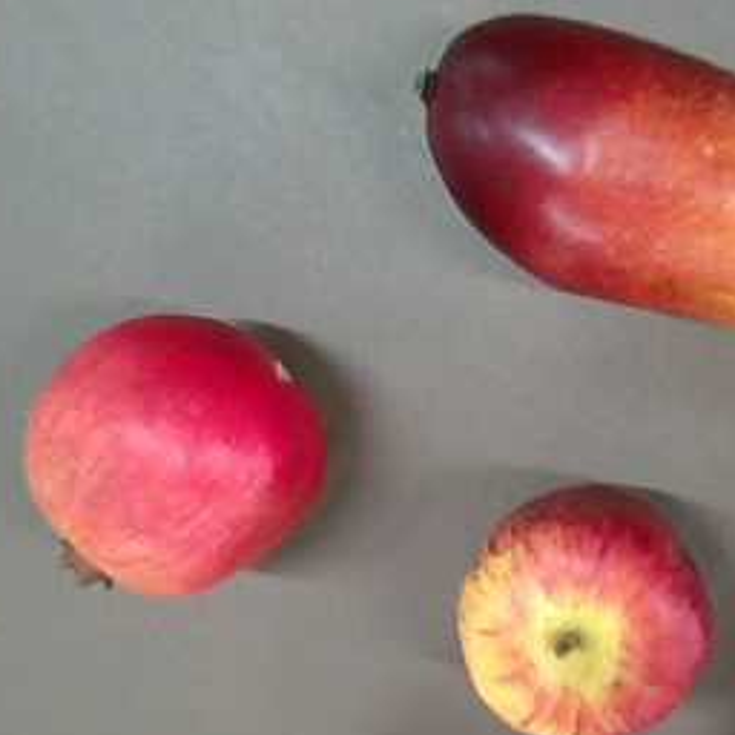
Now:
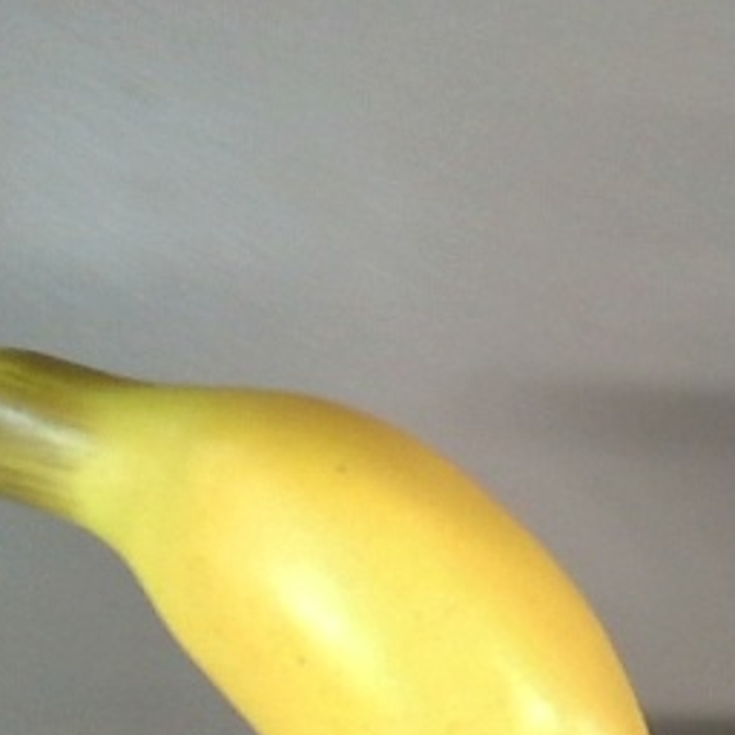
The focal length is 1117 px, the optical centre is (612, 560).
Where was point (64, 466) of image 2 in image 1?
moved
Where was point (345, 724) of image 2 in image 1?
moved
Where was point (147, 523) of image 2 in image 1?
moved
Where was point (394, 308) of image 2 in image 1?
out of view
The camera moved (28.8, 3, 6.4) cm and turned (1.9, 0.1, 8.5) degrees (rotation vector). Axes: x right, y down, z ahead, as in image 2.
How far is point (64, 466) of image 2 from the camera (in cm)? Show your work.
Match in image 1: it moved, so can't triangulate
Estimated depth ≈ 11.3 cm
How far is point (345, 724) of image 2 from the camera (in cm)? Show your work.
Match in image 1: it moved, so can't triangulate
Estimated depth ≈ 10.9 cm
